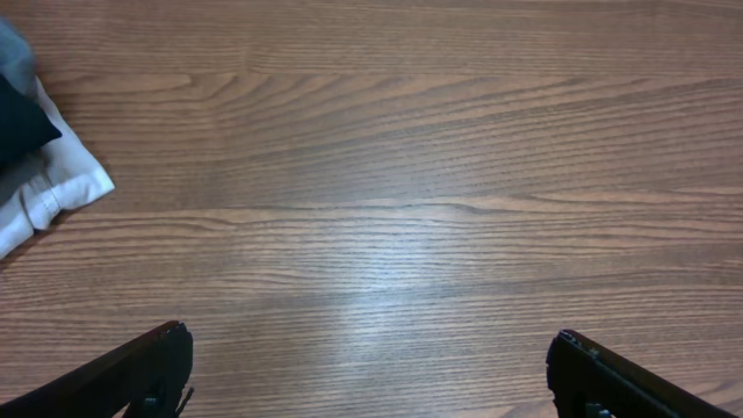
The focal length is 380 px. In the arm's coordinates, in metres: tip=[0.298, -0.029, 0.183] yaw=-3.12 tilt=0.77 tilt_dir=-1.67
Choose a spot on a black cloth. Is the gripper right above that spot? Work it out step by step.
Black cloth: pixel (29, 131)
Going straight down, the gripper lands at: (339, 333)
Gap right in the picture ≈ -0.181 m
Gap up in the picture ≈ 0.107 m
Picture right, in the arm's axes = (cos(yaw), sin(yaw)) = (cos(-3.12), sin(-3.12)) = (-1.000, -0.022)
Picture up, in the arm's axes = (-sin(yaw), cos(yaw)) = (0.022, -1.000)
Move = gap right · picture right + gap up · picture up = -0.181 · (-1.000, -0.022) + 0.107 · (0.022, -1.000) = (0.183, -0.103) m
Goal = tip + move = (0.298, -0.029) + (0.183, -0.103) = (0.481, -0.132) m
Length of the move = √(0.183² + (-0.103)²) = 0.210 m
Lined up (within 0.02 m)? 0.210 ≥ 0.02, so no
